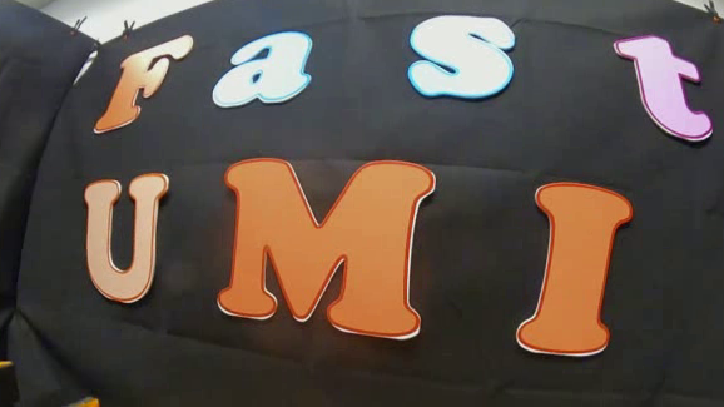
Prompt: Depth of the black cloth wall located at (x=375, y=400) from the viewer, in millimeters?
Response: 575mm

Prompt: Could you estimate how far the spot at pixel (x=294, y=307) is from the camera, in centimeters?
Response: 62.5cm

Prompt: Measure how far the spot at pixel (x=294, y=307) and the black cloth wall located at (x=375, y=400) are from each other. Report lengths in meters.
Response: 0.219m

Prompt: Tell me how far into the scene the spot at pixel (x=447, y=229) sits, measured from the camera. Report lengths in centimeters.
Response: 58.7cm

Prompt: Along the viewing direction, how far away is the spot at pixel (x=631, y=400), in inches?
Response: 18.5in

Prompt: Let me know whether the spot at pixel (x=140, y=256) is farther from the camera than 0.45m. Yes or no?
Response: Yes

